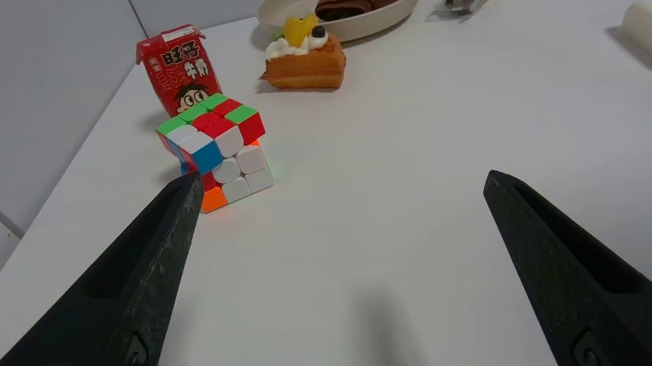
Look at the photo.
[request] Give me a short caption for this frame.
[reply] Gripper facing a tabletop of small objects
[request] Estimate the distance between the camera and the spot at (89, 42). [cm] No need to be exact.
[reply] 45 cm.
[request] the depth at the plate near (294, 1), in cm? No need to be exact.
[reply] 57 cm.
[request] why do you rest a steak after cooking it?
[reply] Resting lets the juices settle back through the meat, so less runs out when you cut it.
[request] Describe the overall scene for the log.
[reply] Two dark gripper fingers reach in from the left and right over a white tabletop. Toward the back left are a scrambled puzzle cube, a red carton with a cartoon face, and a pastry-like item with white and yellow topping. Behind them is part of a pale dish holding something dark brown, and the middle of the table is clear.
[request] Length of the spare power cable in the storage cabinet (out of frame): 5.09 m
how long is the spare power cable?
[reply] The spare power cable is 5.09 m long.
[request] Give the depth of the spot at (512, 63) relative to the camera. [cm] No need to be exact.
[reply] 35 cm.
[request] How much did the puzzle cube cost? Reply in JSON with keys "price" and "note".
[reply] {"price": null, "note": "can't tell the price from a photo"}
